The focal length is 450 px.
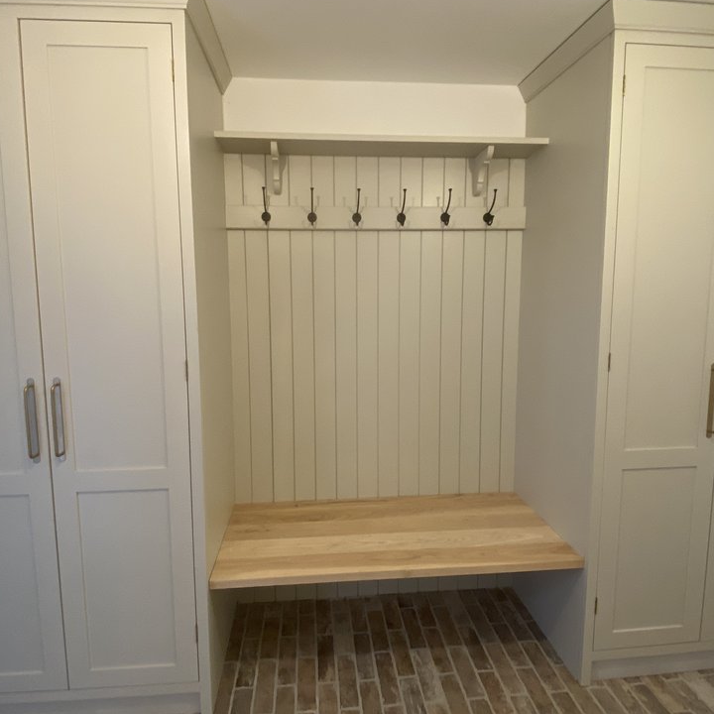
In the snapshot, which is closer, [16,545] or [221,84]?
[16,545]

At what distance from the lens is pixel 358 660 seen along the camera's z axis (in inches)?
75.7

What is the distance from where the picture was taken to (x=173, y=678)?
1626mm

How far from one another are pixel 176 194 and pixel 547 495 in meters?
1.89

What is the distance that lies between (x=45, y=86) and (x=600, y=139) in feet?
5.99

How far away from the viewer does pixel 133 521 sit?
1523 millimetres

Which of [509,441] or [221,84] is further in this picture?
[509,441]

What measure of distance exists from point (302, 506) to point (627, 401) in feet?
4.75

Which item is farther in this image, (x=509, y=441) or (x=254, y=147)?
(x=509, y=441)

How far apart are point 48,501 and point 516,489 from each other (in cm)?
201

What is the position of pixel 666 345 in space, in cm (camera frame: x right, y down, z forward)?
(112, -5, 165)

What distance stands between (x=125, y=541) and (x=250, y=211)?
4.54ft

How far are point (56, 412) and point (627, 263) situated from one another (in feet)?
6.55

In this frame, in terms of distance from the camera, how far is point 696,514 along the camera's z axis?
1.76m

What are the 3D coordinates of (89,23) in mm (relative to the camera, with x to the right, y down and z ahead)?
(-815, -1017, 1302)

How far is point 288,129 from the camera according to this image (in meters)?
1.97

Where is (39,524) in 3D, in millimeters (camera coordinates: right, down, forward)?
(-1065, 556, 1494)

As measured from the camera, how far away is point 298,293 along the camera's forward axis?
6.79ft

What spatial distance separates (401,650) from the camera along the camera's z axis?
6.51ft

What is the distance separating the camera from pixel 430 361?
7.20ft

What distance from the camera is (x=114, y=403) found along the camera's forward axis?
146 centimetres
